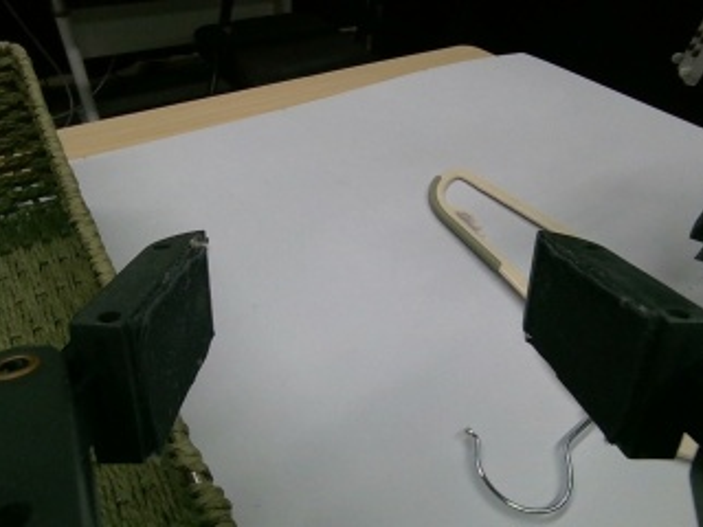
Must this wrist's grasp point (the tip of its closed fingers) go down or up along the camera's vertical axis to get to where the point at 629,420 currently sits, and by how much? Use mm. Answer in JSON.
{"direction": "down", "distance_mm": 23}

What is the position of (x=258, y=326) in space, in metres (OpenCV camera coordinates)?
(-0.057, 0.038, 0.292)

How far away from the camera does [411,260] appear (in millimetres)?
348

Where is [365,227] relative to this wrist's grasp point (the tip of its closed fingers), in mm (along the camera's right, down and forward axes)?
(4, -30, 258)

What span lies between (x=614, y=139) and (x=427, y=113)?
0.664 feet

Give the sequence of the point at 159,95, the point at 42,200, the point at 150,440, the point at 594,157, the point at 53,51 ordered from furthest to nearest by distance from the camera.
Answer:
1. the point at 159,95
2. the point at 53,51
3. the point at 594,157
4. the point at 42,200
5. the point at 150,440

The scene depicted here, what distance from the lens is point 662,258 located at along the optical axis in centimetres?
37.5

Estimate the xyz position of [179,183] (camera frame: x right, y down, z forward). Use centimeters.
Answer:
(-14.3, -6.6, 39.2)

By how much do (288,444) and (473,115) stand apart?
421 mm

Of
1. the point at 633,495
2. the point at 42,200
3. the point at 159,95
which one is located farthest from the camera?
the point at 159,95

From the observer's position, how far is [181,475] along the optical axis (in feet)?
0.36

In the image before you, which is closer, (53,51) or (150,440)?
(150,440)

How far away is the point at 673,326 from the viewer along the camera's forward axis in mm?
71

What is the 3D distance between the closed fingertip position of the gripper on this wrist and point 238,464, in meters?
0.17

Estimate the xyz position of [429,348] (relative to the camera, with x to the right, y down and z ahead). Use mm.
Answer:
(47, 52, 292)

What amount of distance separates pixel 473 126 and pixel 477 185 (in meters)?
0.12

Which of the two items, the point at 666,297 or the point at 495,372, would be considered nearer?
the point at 666,297

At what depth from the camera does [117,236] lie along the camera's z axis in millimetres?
339

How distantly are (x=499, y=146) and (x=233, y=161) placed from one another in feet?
0.86

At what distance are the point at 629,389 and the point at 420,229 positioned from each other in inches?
11.86

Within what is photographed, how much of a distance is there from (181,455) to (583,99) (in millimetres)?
627

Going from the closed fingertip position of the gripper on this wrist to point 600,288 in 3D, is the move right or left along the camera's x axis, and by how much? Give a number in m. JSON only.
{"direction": "right", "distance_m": 0.036}

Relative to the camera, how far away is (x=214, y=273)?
321mm

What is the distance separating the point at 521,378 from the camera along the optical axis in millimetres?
282

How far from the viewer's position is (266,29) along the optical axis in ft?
4.10

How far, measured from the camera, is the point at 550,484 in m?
0.24
